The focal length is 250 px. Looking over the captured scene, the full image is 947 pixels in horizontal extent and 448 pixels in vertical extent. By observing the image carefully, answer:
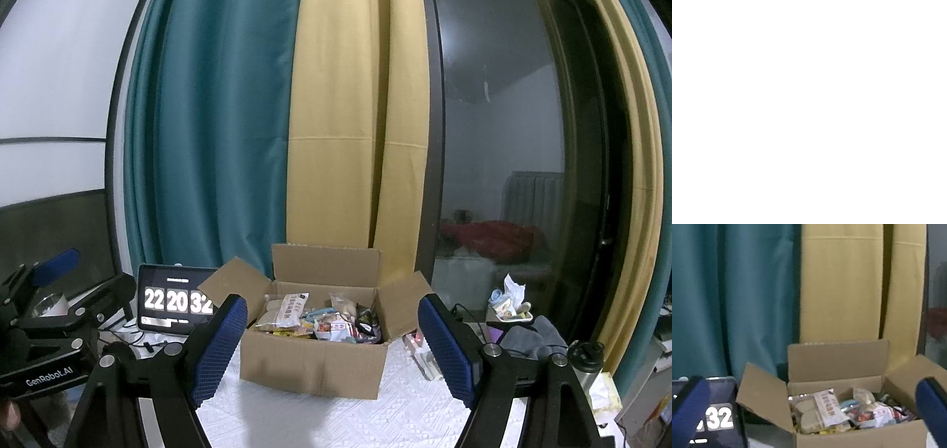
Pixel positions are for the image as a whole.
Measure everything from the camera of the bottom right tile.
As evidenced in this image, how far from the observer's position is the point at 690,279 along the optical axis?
505mm

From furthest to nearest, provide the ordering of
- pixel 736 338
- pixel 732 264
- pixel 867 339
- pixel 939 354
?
1. pixel 939 354
2. pixel 867 339
3. pixel 736 338
4. pixel 732 264

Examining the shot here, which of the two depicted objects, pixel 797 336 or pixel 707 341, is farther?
pixel 797 336

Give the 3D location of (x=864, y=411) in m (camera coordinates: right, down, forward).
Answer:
(0.113, 0.158, 0.490)

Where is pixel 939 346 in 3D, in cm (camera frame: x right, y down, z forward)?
(49.9, 5.0, 86.7)

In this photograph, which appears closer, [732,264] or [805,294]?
[732,264]

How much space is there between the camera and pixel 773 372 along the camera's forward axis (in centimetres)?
61.9

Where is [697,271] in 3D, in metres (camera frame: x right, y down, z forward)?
(-0.254, -0.141, 0.507)

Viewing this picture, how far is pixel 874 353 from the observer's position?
0.626 m

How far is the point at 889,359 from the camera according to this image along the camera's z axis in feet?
2.119

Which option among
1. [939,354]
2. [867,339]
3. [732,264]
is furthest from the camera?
[939,354]

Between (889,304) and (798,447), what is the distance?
388mm

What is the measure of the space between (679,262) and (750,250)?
0.168m

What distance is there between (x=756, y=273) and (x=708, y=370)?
26.5 cm

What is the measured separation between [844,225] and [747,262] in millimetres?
230

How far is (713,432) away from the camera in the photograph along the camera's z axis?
1.620 ft

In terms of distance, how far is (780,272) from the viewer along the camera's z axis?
0.595 m

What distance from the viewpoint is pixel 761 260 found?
0.536 meters

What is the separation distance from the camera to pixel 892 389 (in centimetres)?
61.2

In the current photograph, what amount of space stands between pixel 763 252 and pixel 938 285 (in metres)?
0.808

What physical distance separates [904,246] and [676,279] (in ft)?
1.752

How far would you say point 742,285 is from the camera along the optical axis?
0.512m

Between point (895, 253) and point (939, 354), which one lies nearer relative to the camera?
point (895, 253)
